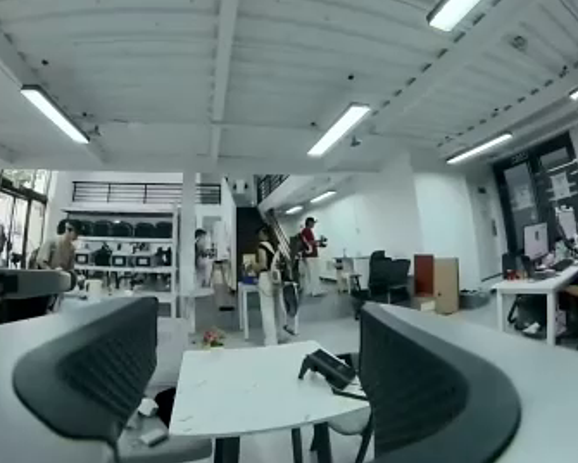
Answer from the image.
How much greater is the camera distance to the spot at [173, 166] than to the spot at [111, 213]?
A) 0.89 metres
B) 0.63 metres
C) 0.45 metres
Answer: B)
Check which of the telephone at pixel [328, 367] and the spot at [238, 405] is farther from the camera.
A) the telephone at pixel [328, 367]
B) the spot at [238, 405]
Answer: A)
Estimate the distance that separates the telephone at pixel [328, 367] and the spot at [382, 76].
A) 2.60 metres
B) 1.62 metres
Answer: A)
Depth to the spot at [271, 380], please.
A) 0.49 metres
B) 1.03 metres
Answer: B)
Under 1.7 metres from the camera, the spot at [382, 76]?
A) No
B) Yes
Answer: A)
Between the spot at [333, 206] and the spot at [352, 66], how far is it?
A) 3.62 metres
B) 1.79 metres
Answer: A)
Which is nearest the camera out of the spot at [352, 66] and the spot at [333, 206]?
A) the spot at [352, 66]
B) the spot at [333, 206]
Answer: A)
